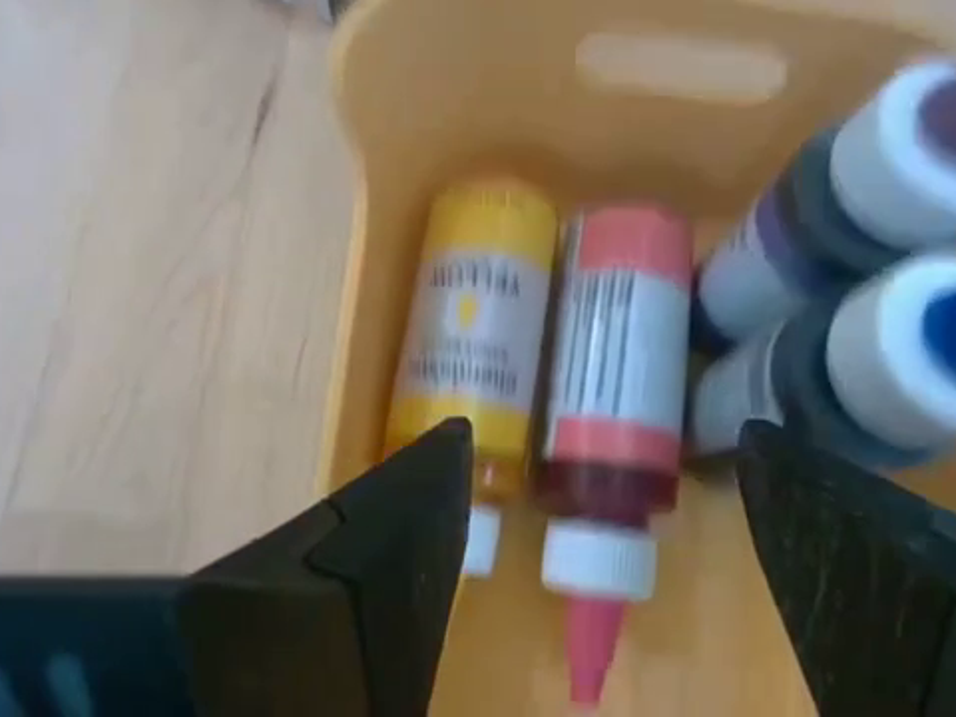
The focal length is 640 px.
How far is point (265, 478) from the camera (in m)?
0.172
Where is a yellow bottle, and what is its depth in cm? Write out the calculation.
Pixel: (478, 305)
Edges: (398, 365), (535, 382)
Size in the image = √((535 - 398)² + (382 - 365)²) = 138 px
Physical size ≈ 3.3 cm
Distance from the camera = focal length × physical size / size in the image = 640 × 3.3 / 138 = 15.3 cm
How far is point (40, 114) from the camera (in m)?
0.193
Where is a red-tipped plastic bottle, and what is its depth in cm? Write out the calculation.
Pixel: (616, 401)
Edges: (543, 448), (678, 462)
Size in the image = √((678 - 543)² + (462 - 448)²) = 136 px
Physical size ≈ 3.2 cm
Distance from the camera = focal length × physical size / size in the image = 640 × 3.2 / 136 = 15.1 cm
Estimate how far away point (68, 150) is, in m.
0.191
